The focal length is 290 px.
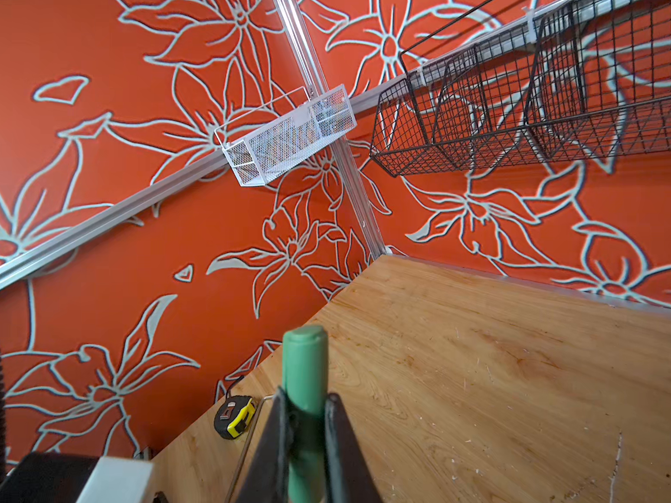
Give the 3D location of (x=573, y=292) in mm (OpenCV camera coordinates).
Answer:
(400, 64, 540)

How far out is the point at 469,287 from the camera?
0.629 meters

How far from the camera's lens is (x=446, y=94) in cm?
51.9

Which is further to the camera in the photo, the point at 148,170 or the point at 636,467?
the point at 148,170

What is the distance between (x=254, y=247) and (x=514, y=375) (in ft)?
1.769

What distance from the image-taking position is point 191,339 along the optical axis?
0.625 meters

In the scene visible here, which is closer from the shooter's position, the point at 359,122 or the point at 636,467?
the point at 636,467

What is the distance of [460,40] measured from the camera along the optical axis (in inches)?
18.16

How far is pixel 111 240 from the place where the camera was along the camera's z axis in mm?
513

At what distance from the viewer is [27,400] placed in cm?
47.0

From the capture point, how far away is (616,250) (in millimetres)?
477

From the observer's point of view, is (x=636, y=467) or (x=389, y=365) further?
(x=389, y=365)

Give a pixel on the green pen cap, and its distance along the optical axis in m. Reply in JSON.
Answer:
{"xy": [304, 373], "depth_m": 0.084}

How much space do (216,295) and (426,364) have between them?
453 millimetres

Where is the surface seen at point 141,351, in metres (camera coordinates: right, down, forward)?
(-0.400, 0.193, 0.567)

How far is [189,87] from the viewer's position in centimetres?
56.4

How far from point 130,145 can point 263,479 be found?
2.083ft

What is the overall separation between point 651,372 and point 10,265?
2.967 feet
